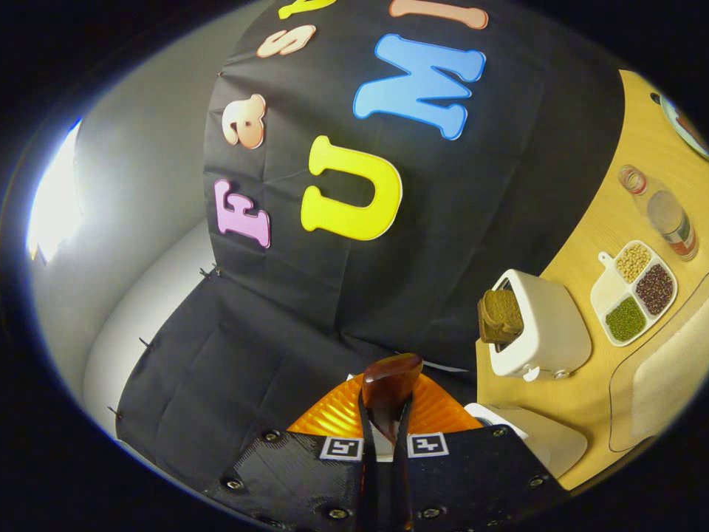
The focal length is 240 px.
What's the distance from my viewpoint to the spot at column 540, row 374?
The camera is 231 mm from the spot at column 540, row 374.

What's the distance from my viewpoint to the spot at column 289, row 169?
The camera is 662 mm from the spot at column 289, row 169.

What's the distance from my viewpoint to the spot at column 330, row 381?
The camera is 877 mm from the spot at column 330, row 381.

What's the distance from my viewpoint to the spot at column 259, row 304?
The camera is 892 mm from the spot at column 259, row 304.

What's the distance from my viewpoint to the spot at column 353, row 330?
The camera is 881 mm from the spot at column 353, row 330.

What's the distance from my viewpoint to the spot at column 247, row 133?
The camera is 642 mm from the spot at column 247, row 133.

